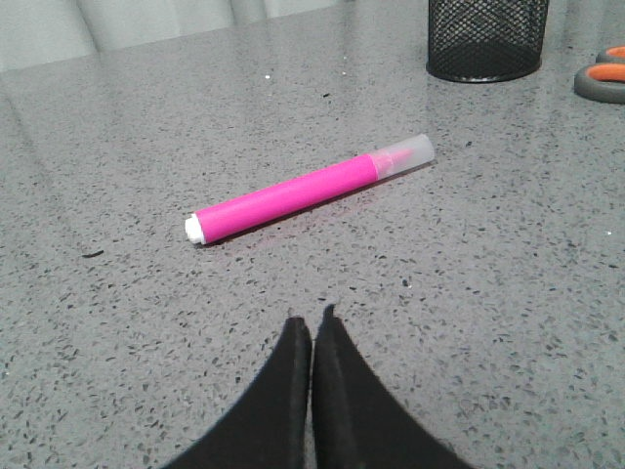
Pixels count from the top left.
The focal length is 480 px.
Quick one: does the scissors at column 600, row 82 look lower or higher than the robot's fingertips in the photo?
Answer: In the photo, the scissors at column 600, row 82 appears higher than the robot's fingertips.
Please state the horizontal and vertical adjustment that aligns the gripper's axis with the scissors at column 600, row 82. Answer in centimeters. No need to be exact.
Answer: Move 18 centimeters to the right and 4 centimeters up.
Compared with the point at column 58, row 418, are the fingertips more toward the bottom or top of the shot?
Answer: The fingertips are nearer the top of the shot than the point at column 58, row 418.
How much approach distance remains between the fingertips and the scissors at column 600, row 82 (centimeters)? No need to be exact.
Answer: 20 centimeters in the pointing direction.
